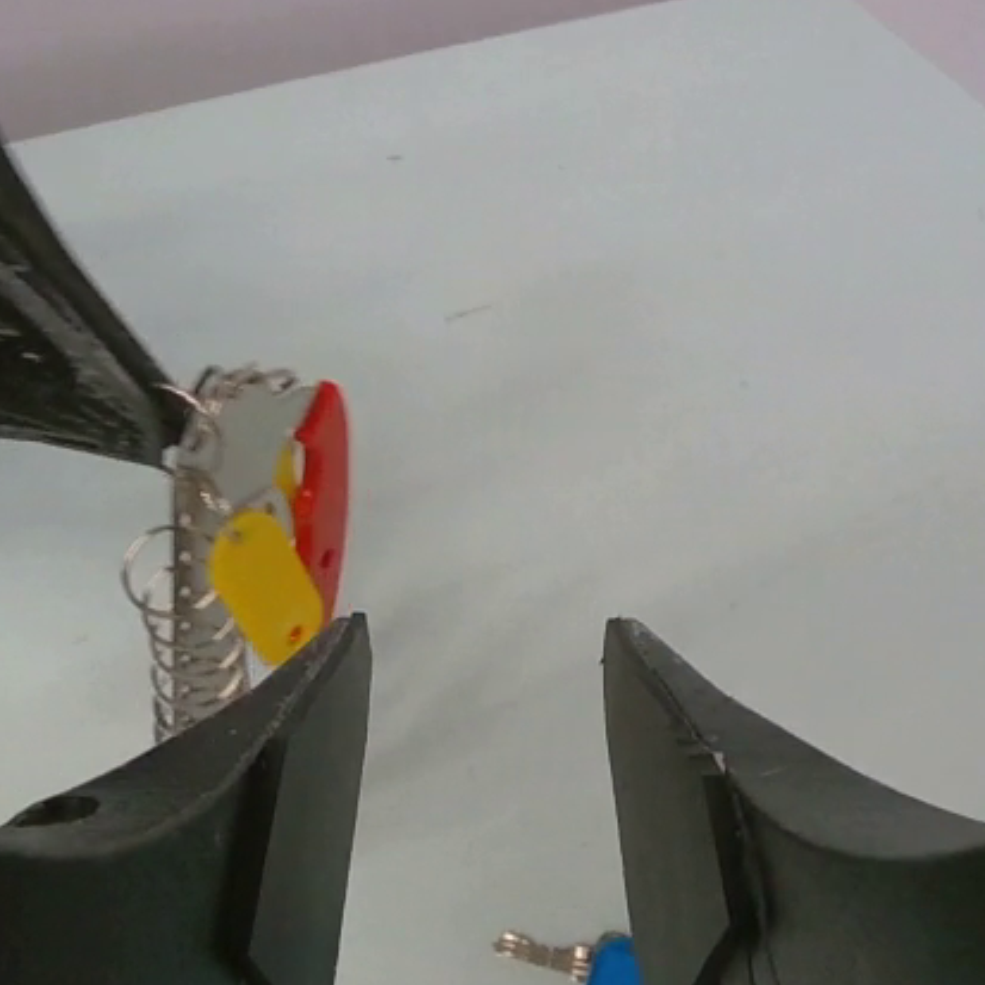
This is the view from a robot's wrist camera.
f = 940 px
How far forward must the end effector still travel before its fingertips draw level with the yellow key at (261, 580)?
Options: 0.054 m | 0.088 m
0.054 m
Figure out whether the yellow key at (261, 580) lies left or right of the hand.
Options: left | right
left
